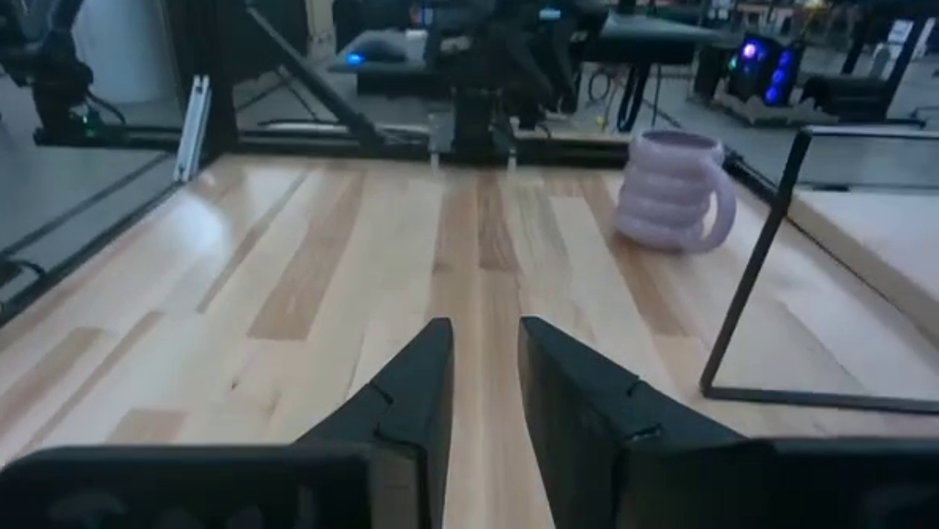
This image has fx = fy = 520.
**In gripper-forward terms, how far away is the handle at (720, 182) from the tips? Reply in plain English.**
For the fingertips to be even with the handle at (720, 182), the arm must advance 33.9 cm.

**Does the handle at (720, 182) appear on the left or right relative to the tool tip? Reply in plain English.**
The lateral correction needed for the handle at (720, 182) is to the right.

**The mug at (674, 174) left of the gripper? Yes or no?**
No

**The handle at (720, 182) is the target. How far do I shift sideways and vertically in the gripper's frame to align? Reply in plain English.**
To line the gripper up with the handle at (720, 182) in its own frame, it should move 23.5 cm to the right and 4.6 cm down.

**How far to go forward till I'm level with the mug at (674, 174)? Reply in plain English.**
In the pointing direction, the distance still to close between the jaws and the mug at (674, 174) is 37.1 cm.

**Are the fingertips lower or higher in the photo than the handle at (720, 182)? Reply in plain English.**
In the photo, the fingertips appear lower than the handle at (720, 182).

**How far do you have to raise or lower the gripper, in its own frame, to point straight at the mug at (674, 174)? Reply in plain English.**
In the gripper's frame, the vertical correction needed to align with the mug at (674, 174) is 4.7 cm down.

